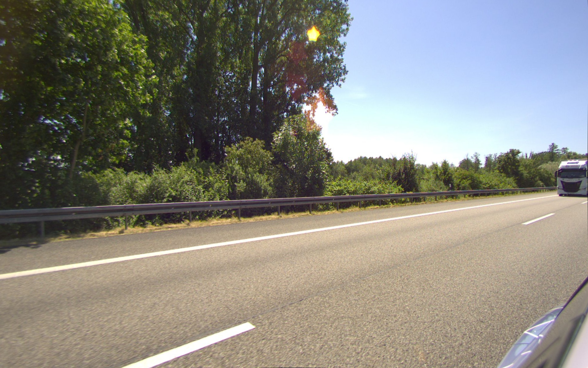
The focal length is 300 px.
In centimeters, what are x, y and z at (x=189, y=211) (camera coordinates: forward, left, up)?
(1240, 410, -122)

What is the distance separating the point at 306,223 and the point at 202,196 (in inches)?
208

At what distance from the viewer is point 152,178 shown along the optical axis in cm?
1196

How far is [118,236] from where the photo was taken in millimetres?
7904

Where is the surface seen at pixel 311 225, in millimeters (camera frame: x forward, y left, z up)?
(9997, -709, -1429)

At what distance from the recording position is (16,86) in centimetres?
860

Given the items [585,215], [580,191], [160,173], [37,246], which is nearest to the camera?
[37,246]

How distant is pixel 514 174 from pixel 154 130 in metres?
52.8

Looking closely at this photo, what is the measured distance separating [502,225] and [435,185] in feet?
57.6

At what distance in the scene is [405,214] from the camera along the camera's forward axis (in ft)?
44.0

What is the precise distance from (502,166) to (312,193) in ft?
158

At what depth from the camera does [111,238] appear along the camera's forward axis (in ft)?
25.1

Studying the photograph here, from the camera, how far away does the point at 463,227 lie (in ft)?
32.3

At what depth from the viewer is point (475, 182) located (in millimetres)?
33623

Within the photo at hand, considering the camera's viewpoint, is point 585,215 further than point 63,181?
Yes

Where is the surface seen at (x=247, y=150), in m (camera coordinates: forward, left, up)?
(15.96, 2.22, 1.50)

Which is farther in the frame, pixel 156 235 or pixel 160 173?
pixel 160 173

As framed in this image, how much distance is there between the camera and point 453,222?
10.9 m

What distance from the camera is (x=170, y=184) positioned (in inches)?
498

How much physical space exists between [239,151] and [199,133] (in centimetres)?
1876

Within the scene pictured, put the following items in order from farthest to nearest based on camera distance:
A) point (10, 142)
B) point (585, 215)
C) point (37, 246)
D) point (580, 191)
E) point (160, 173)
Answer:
1. point (580, 191)
2. point (585, 215)
3. point (160, 173)
4. point (10, 142)
5. point (37, 246)

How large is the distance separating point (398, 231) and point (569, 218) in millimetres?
8346

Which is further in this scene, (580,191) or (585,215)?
(580,191)
